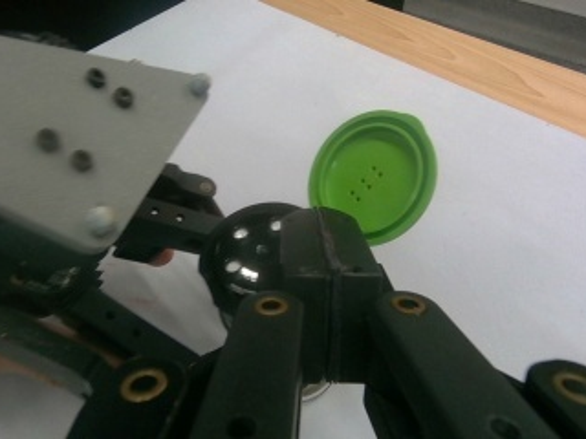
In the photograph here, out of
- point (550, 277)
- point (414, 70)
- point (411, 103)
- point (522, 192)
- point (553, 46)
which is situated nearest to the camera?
point (550, 277)

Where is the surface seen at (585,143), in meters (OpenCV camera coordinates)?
(0.190, -0.050, 0.264)

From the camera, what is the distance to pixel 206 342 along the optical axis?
0.211 m

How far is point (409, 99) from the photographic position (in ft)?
1.007

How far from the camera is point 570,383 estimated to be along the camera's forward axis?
6.7 cm

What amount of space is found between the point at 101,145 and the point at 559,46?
1681 millimetres

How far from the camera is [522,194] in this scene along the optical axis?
24.6 cm

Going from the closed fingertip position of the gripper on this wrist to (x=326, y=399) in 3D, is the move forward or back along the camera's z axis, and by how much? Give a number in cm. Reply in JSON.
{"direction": "forward", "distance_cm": 7.6}

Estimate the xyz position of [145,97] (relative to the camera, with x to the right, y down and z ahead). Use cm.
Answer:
(-2.9, -2.4, 7.8)

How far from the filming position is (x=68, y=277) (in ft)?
0.307

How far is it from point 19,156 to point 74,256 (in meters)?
0.030

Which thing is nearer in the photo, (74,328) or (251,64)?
(74,328)

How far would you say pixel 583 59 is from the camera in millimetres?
1304

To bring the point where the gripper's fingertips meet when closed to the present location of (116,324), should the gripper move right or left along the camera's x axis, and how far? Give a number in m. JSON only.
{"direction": "left", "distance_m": 0.051}

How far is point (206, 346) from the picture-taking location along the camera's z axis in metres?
0.210

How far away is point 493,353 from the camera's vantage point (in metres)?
0.194

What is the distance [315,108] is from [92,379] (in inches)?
10.39

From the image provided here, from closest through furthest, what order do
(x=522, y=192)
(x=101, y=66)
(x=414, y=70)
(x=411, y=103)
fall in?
(x=101, y=66)
(x=522, y=192)
(x=411, y=103)
(x=414, y=70)

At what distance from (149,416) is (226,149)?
25.5 centimetres

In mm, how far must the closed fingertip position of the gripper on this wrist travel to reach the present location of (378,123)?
42

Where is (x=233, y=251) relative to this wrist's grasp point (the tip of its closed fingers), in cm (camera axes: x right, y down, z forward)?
(-2.3, 0.3, 0.5)

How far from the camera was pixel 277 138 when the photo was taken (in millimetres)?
300

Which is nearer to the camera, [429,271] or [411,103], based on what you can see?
[429,271]

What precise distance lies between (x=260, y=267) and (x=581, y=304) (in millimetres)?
180

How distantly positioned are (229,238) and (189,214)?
4.0 centimetres

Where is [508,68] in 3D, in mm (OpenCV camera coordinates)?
(187, -131, 350)
